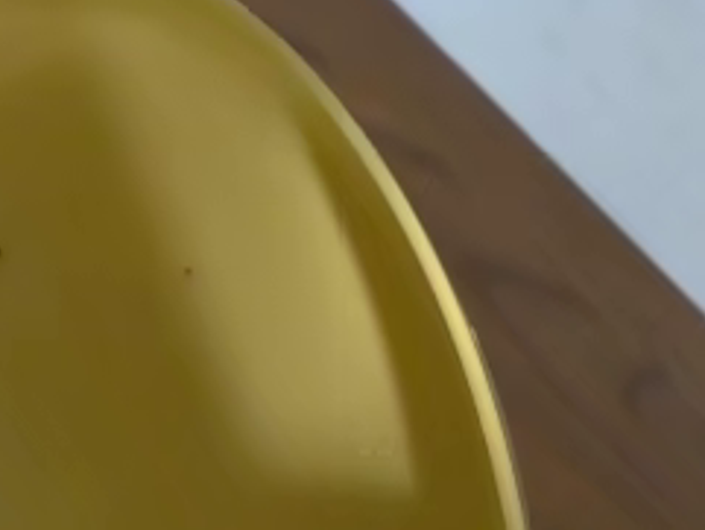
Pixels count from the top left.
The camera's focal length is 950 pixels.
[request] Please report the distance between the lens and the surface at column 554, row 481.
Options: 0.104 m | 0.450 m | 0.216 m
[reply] 0.450 m
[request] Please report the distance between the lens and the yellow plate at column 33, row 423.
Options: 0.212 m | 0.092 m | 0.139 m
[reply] 0.139 m
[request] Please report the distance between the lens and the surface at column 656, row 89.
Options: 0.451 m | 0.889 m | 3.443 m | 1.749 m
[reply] 0.451 m
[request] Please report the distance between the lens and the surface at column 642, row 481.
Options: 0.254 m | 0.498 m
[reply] 0.498 m
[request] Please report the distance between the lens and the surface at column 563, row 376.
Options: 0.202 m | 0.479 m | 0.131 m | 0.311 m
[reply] 0.479 m
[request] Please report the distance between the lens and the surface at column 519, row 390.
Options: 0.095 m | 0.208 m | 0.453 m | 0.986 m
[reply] 0.453 m
